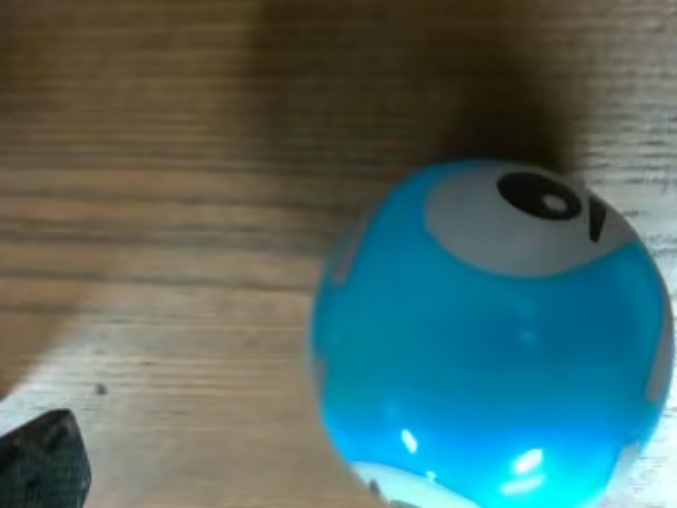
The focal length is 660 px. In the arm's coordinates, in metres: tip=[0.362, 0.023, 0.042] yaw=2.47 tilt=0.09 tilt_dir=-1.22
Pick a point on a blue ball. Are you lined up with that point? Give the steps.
Blue ball: at (495, 315)
Where the gripper would land: (403, 446)
Offset right in the image ≈ 0.012 m
Offset up in the image ≈ 0.021 m
Image right, in the arm's axes = (cos(yaw), sin(yaw)) = (cos(2.47), sin(2.47)) = (-0.783, 0.622)
Image up, in the arm's axes = (-sin(yaw), cos(yaw)) = (-0.622, -0.783)
Move = offset right × image right + offset up × image up = 0.012 × (-0.783, 0.622) + 0.021 × (-0.622, -0.783) = (-0.022, -0.009) m
Goal = tip + move = (0.362, 0.023) + (-0.022, -0.009) = (0.340, 0.014) m
Length of the move = √((-0.022)² + (-0.009)²) = 0.024 m
Lined up (within 0.02 m)? 0.024 ≥ 0.02, so no
